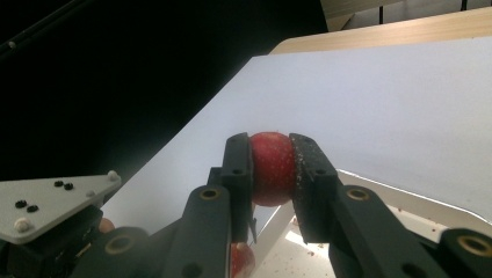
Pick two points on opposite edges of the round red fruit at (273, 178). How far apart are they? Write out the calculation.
True size ≈ 2.9 cm
Opposite edges: (271, 133), (275, 206)
Size in pixels = √((275 - 271)² + (206 - 133)²) = 73 px
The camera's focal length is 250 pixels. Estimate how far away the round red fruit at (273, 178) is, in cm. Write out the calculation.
Depth = focal length × true size / size in pixels = 250 × 2.9 / 73 = 9.9 cm
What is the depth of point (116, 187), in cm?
15.8
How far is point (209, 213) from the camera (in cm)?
6.3
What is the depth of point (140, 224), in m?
0.36
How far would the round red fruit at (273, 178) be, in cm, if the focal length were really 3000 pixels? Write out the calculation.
Depth = focal length × true size / size in pixels = 3000 × 2.9 / 73 = 119.2 cm
